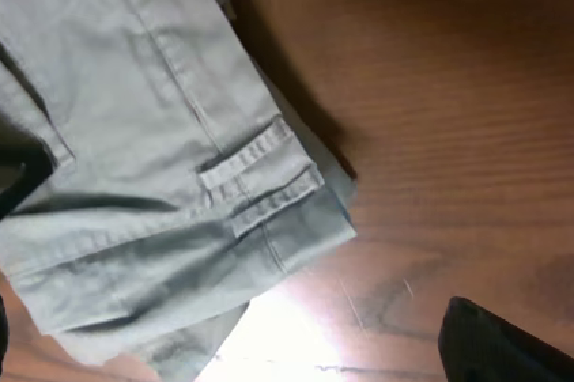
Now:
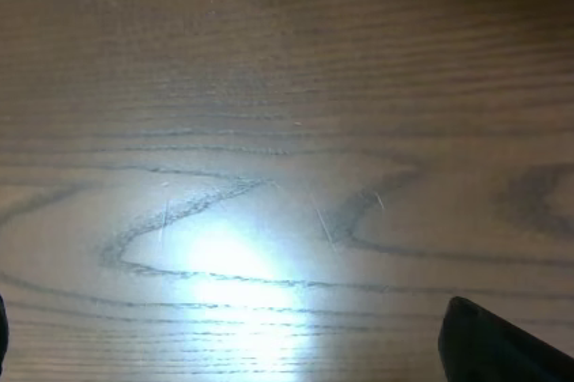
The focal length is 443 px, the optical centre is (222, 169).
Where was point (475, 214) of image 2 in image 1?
[504, 301]
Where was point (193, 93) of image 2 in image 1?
hidden
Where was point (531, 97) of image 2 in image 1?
[549, 189]
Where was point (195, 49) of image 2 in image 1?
hidden
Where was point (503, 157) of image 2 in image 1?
[528, 246]
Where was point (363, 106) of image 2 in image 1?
[388, 197]
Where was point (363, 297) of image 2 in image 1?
out of view
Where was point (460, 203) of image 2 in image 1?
[488, 290]
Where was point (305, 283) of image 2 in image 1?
[338, 368]
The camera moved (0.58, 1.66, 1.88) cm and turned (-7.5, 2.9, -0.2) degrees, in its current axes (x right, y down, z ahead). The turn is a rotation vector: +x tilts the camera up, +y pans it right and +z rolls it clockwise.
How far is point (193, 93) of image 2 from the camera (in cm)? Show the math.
Same point in image 1: hidden, so can't triangulate
Estimated depth ≈ 24.3 cm
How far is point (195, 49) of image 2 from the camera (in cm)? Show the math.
Same point in image 1: hidden, so can't triangulate
Estimated depth ≈ 23.8 cm
